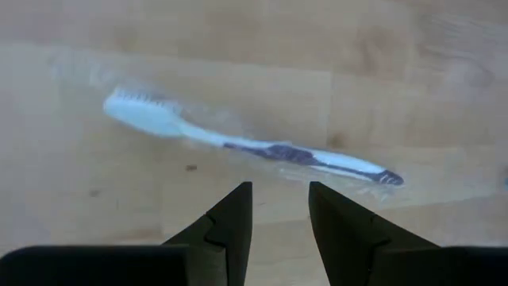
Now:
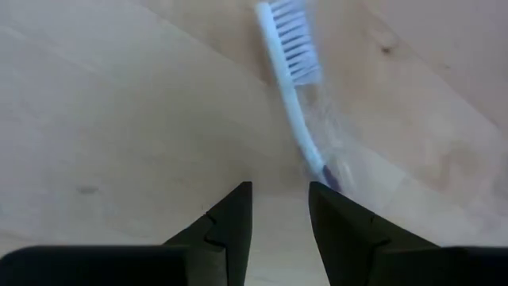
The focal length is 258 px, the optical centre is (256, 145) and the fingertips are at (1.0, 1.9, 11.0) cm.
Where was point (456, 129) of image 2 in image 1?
[361, 15]
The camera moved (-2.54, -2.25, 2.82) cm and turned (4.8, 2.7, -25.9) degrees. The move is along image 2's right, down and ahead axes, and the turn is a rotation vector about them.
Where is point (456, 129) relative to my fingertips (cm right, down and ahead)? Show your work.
Match in image 1: (361, 15)
Lens distortion: small
Corrected for the turn = (361, 15) rotated by (-4.8, -2.7, 25.9) degrees = (384, 95)
Parallax in x = 384 − 456 = -72 px
Pixels from centre = 384 − 256 = 128 px
Depth = (focal length × move right − pixels from centre × move ahead) ÷ parallax = (258 × (-2.54) − 128 × 2.82) ÷ (-72) = (-655.32 − 360.96) ÷ (-72) = -1016.28 ÷ (-72) = 14.1 cm
Right of the camera ≈ 11.1 cm
Down from the camera ≈ -0.9 cm
Offset = (right, down, depth) − fingertips = (11.1, -0.9, 14.1) − (1.0, 1.9, 11.0) = (10.1, -2.8, 3.1) cm
Would the fingertips close on that exact spot? no
